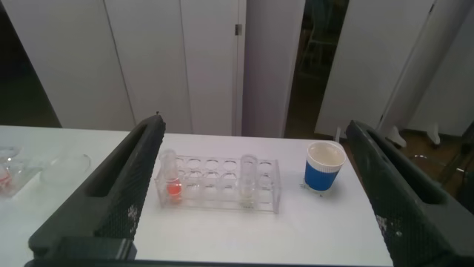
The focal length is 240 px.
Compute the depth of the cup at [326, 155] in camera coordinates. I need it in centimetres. 50.1
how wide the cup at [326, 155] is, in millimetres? 68
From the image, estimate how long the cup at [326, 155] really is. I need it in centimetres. 10.3
